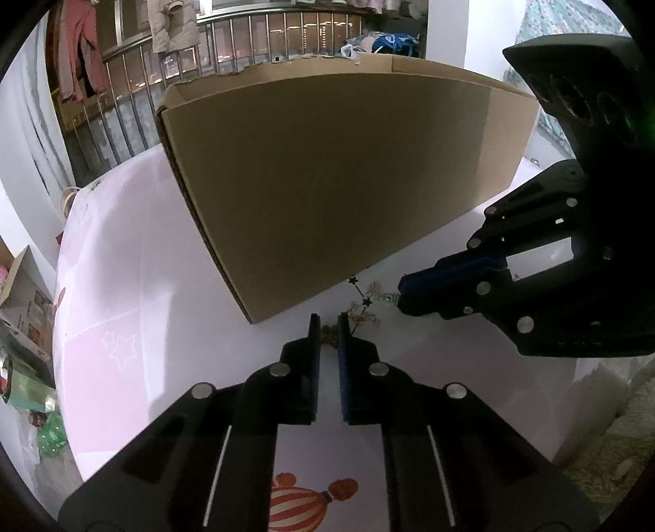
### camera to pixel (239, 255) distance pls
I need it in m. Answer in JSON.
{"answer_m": 0.091}

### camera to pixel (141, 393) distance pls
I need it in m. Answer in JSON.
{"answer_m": 0.096}

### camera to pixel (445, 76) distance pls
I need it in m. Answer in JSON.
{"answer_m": 0.216}

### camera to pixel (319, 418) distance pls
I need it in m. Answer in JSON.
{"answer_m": 0.097}

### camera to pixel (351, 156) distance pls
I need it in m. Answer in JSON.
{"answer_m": 0.087}

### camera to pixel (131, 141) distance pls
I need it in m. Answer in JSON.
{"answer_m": 1.381}

